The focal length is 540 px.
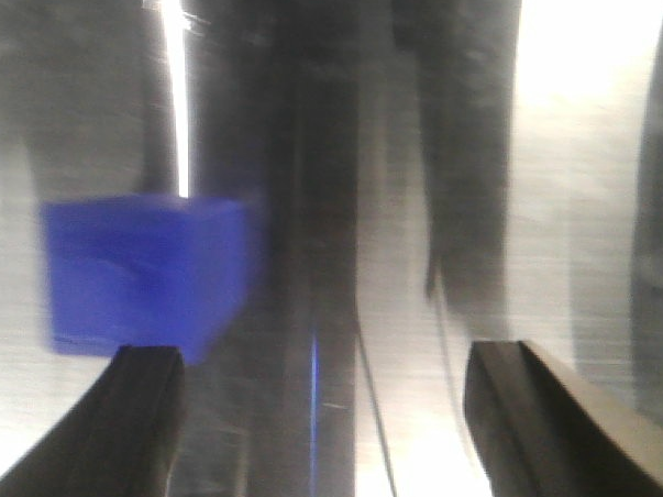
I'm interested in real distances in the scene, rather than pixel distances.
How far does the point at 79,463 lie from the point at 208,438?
6.47 inches

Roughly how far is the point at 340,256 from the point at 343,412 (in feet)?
0.22

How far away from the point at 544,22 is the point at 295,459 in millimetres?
201

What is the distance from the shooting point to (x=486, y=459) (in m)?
0.10

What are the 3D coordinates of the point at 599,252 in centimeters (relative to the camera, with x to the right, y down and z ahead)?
(10.4, 0.1, 21.5)

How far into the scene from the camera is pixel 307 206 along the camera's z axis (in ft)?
0.72

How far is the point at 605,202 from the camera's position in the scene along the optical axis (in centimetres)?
21.2

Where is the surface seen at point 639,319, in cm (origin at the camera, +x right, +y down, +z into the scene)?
(12.0, 2.8, 21.8)

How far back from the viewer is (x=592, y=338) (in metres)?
0.22

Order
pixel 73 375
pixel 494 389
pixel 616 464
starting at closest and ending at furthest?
pixel 616 464 < pixel 494 389 < pixel 73 375

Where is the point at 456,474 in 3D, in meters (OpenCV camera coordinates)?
(0.052, 0.094, 0.231)

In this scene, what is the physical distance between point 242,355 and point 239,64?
11.9cm

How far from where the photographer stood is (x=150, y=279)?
151mm

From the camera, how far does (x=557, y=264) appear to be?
8.53 inches

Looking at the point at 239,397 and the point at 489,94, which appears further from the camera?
the point at 239,397

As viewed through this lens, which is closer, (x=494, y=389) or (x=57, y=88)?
(x=494, y=389)

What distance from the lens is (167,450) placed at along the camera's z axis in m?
0.10

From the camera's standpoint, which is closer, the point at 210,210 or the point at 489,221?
the point at 210,210

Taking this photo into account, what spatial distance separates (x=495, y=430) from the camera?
96 millimetres

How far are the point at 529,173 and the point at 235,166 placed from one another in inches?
4.56

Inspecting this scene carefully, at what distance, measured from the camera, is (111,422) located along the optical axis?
0.289 feet

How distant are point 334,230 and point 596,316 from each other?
10.9cm

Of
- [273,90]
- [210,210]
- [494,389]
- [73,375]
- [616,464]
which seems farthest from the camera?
[73,375]
